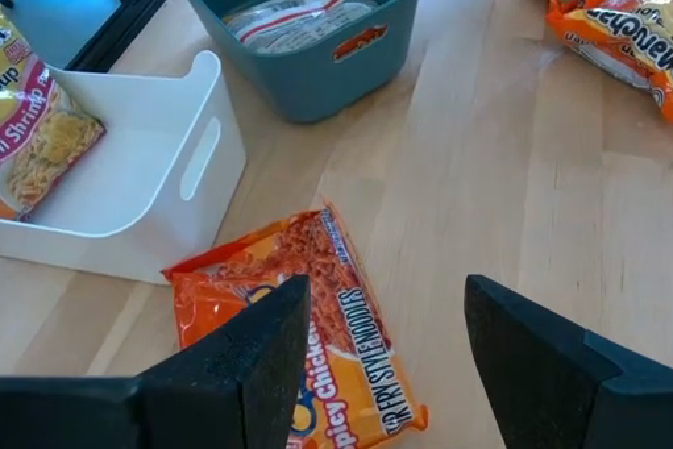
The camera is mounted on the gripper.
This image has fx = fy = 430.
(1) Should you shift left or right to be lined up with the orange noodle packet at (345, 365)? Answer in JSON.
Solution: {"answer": "left"}
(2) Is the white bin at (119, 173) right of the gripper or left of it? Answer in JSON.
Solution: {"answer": "left"}
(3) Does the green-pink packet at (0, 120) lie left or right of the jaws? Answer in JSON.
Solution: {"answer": "left"}
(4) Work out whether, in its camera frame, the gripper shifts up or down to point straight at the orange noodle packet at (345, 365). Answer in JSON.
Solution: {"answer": "down"}
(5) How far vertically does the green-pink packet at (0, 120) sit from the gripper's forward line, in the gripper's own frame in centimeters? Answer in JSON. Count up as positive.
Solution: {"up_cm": 2.1}
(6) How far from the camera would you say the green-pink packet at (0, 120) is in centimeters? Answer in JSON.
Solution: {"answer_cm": 27.5}
